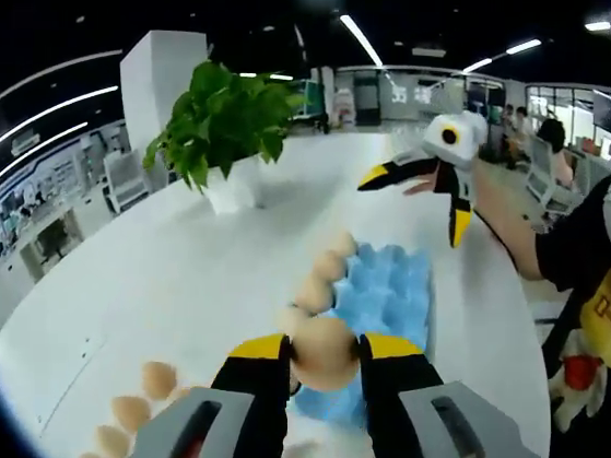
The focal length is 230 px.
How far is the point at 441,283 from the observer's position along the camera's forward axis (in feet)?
0.884

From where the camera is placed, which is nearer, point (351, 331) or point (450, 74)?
point (351, 331)

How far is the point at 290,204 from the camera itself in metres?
0.546

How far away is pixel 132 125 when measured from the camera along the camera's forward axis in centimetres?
249.4

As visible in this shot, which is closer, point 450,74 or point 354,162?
point 354,162

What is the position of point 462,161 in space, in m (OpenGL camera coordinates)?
(0.212, 0.092, -0.252)

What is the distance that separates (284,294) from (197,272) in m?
0.169

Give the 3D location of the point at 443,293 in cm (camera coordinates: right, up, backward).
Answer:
(17.7, -8.5, -25.5)

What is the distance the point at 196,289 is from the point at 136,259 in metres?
0.231

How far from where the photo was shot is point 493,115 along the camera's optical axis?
110.68 inches

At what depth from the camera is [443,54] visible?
3520mm

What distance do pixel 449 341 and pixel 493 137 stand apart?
4.725 m

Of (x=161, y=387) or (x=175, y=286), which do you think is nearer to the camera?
(x=161, y=387)

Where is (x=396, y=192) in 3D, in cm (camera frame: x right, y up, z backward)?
(22.4, 9.0, -54.0)

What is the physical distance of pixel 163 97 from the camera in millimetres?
2221

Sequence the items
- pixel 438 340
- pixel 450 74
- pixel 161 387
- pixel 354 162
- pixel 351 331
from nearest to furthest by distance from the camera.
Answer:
pixel 351 331
pixel 161 387
pixel 438 340
pixel 354 162
pixel 450 74

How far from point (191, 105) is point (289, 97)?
227 millimetres

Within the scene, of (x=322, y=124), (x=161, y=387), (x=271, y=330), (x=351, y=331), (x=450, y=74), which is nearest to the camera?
(x=351, y=331)

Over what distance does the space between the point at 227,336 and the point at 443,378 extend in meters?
0.241

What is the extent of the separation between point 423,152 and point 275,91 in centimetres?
32.7

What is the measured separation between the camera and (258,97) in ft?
1.352

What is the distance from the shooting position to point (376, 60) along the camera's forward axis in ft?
14.491

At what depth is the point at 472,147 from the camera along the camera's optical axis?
0.238m
